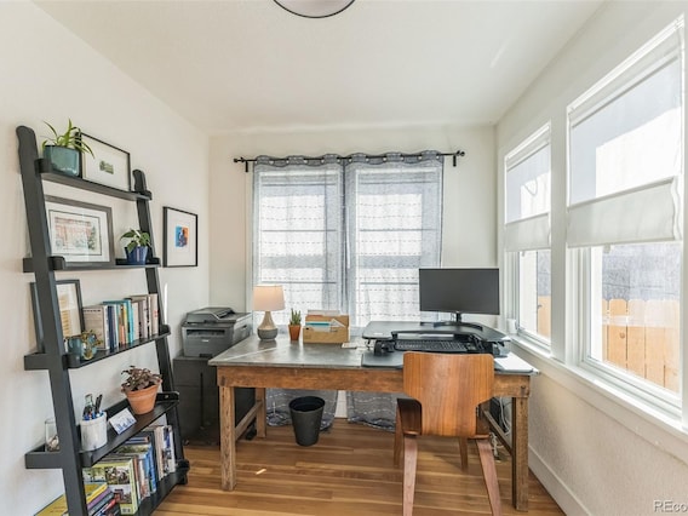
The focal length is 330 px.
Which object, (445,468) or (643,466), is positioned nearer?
(643,466)

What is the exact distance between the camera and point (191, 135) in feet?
9.19

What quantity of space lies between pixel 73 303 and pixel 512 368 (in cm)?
230

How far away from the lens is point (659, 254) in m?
1.29

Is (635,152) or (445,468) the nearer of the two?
(635,152)

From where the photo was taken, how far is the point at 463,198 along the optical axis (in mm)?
2855

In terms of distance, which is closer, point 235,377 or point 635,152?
point 635,152

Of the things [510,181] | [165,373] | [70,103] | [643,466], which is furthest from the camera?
[510,181]

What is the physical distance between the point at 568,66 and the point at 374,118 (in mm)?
1334

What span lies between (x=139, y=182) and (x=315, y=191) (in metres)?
1.35

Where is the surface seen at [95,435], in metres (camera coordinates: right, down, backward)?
(-1.14, 0.82, -1.51)

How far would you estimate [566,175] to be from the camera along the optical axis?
1.82 metres

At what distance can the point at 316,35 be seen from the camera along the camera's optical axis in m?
1.69

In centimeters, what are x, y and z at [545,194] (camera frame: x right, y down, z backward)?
(130, -41, -212)

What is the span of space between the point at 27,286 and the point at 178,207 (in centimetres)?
130

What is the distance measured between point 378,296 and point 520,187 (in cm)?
140

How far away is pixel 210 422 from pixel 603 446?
8.01ft

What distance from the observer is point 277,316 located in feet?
9.81

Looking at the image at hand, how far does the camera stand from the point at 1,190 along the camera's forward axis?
1.36m

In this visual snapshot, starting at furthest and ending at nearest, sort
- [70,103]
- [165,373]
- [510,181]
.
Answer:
[510,181]
[165,373]
[70,103]

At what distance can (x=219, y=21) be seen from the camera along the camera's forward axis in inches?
62.4

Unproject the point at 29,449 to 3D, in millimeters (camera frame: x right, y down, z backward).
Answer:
(-1385, 846, -1451)

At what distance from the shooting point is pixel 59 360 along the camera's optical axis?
1373 millimetres
